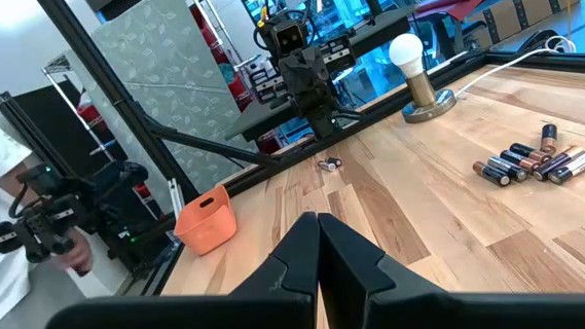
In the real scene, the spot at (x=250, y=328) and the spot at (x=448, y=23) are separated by 125 in, point to point.
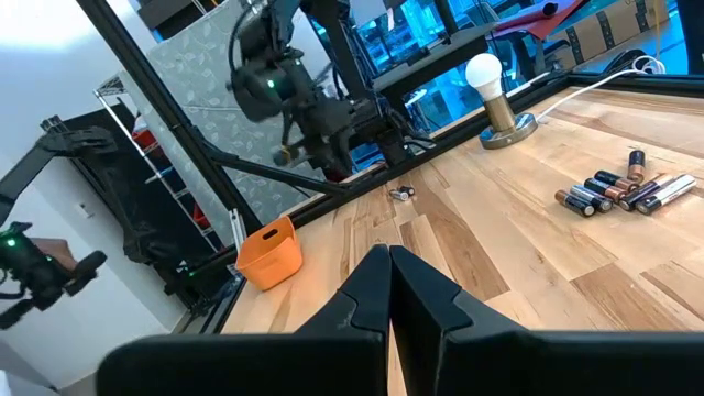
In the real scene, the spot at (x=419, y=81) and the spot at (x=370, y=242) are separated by 29 in, point to point.
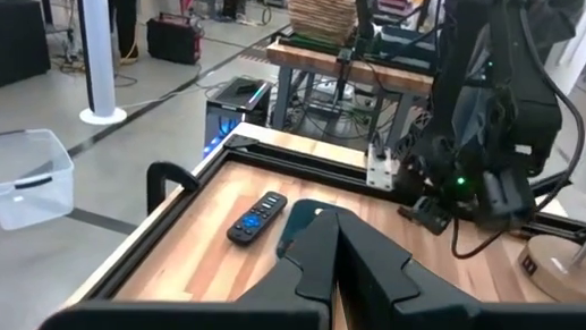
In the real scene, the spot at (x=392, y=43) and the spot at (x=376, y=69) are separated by 9 in, point to point.
